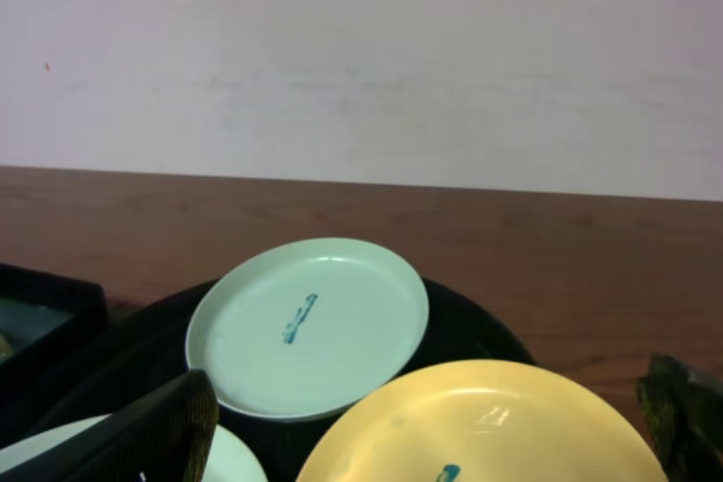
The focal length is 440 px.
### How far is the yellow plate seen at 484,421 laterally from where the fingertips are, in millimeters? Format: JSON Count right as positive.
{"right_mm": 41}

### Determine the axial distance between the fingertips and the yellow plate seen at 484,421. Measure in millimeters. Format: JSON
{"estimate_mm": 126}

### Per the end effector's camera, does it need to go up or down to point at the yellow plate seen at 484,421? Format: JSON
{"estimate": "down"}

